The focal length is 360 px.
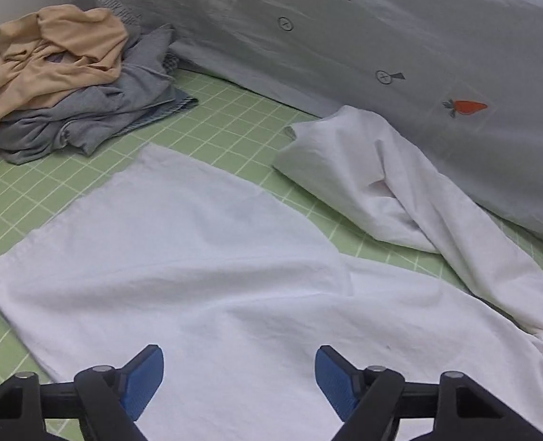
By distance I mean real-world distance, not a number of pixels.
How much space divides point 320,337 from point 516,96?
45.8cm

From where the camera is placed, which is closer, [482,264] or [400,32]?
[482,264]

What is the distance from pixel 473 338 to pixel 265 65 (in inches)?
22.59

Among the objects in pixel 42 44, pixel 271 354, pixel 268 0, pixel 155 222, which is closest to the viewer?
pixel 271 354

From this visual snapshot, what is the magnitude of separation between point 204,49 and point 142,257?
20.07 inches

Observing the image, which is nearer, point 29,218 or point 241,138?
point 29,218

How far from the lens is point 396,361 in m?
0.330

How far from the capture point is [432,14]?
41.6cm

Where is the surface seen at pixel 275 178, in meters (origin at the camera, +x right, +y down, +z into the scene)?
(0.005, -0.060, 0.503)

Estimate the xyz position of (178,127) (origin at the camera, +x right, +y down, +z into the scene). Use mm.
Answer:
(-148, -155, 555)

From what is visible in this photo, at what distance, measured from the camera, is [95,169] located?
0.458m

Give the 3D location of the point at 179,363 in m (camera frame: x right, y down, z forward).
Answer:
(-0.082, 0.127, 0.291)

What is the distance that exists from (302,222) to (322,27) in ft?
1.174

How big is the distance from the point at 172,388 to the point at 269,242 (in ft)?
0.610

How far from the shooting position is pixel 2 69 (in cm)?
42.7

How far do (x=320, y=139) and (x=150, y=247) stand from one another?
0.241 meters

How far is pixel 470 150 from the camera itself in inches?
20.65

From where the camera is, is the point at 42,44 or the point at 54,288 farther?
the point at 42,44

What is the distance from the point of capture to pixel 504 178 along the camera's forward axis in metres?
0.512

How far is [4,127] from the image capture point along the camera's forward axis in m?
0.432

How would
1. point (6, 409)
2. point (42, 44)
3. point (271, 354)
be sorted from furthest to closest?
point (42, 44), point (271, 354), point (6, 409)

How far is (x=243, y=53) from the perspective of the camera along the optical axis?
64.4 centimetres

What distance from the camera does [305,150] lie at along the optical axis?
444 millimetres
